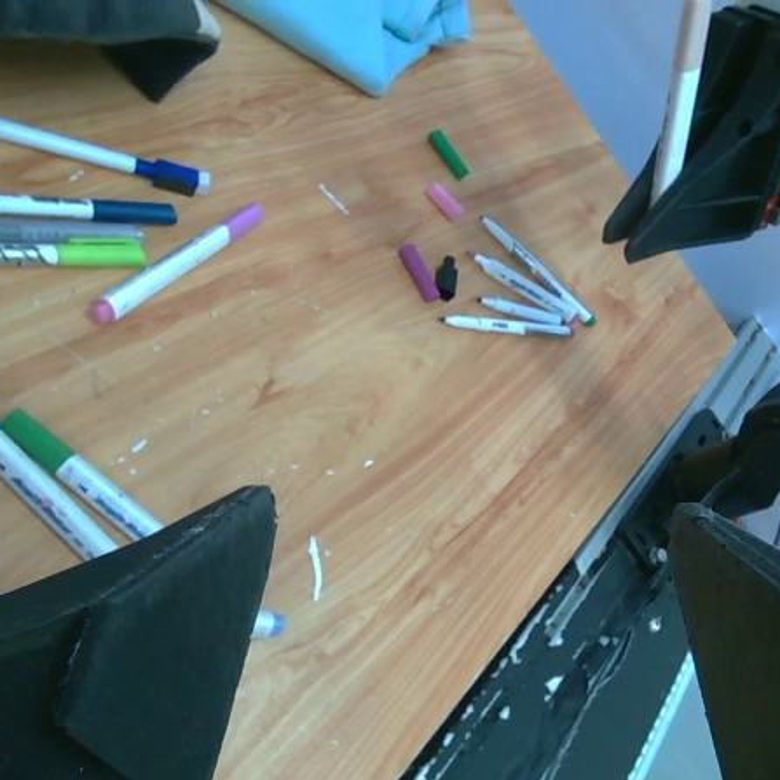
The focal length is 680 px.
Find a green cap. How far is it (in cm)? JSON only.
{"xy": [28, 435], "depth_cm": 29.5}
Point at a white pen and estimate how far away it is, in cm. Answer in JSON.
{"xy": [513, 245], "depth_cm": 55.0}
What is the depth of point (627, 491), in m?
0.54
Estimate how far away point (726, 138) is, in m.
0.33
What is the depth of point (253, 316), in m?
0.39
